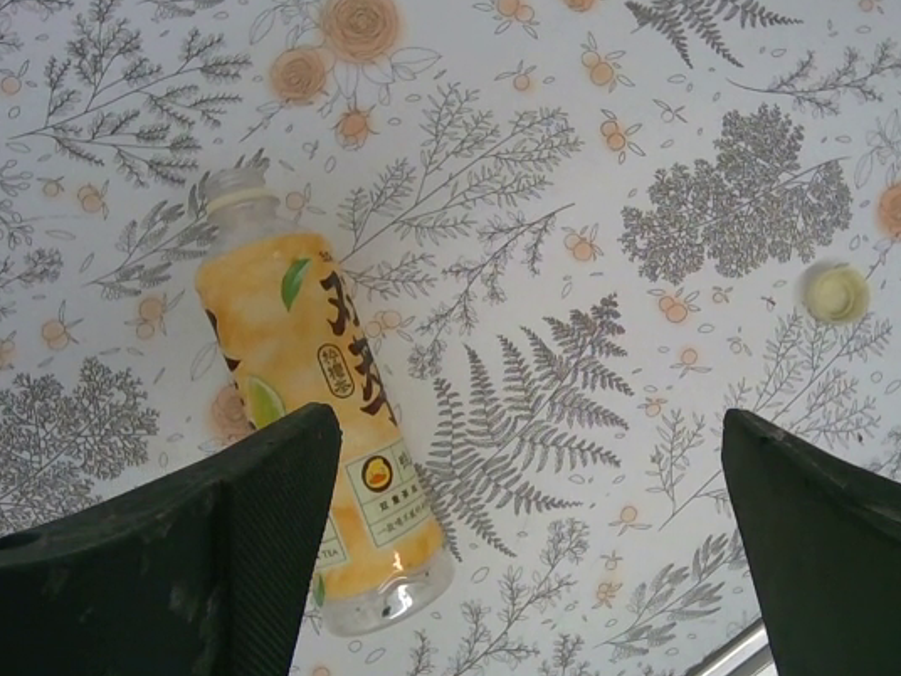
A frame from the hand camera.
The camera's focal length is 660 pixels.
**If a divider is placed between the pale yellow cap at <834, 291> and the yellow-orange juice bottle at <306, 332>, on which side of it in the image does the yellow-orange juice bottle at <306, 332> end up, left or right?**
left

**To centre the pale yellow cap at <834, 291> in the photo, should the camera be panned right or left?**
right

